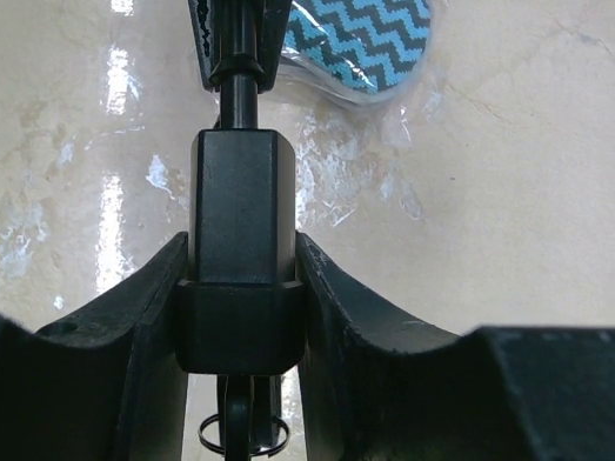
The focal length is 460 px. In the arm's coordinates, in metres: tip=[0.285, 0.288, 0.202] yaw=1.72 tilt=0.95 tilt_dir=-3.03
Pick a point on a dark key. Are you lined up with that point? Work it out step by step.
Dark key: at (251, 419)
Where the gripper would land, going straight down: (243, 241)
Gap right in the picture ~ -0.001 m
Gap up in the picture ~ -0.037 m
Picture right, in the arm's axes = (cos(yaw), sin(yaw)) = (cos(1.72), sin(1.72)) = (-0.149, 0.989)
Picture up, in the arm's axes = (-sin(yaw), cos(yaw)) = (-0.989, -0.149)
Move = gap right * picture right + gap up * picture up = -0.001 * (-0.149, 0.989) + (-0.037) * (-0.989, -0.149) = (0.037, 0.005) m
New position = tip + move = (0.285, 0.288) + (0.037, 0.005) = (0.322, 0.293) m
Length of the move = sqrt(0.037**2 + 0.005**2) = 0.037 m
Lined up (within 0.02 m)? 0.037 >= 0.02, so no
